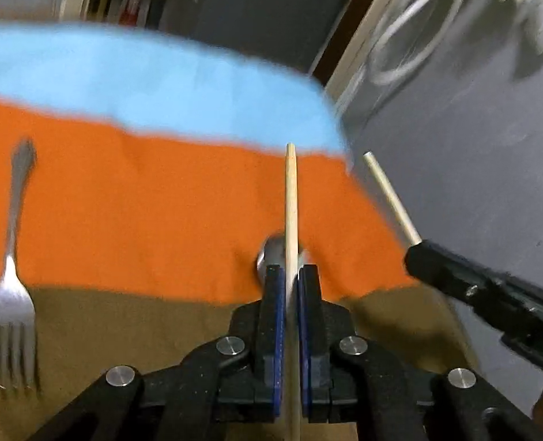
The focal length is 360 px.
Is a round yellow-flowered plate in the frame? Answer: No
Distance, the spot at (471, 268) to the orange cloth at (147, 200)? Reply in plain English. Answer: The actual distance between the spot at (471, 268) and the orange cloth at (147, 200) is close to 19.7 cm.
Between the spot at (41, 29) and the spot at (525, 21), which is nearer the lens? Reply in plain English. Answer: In the comparison between the spot at (525, 21) and the spot at (41, 29), the closer to the camera is the spot at (41, 29).
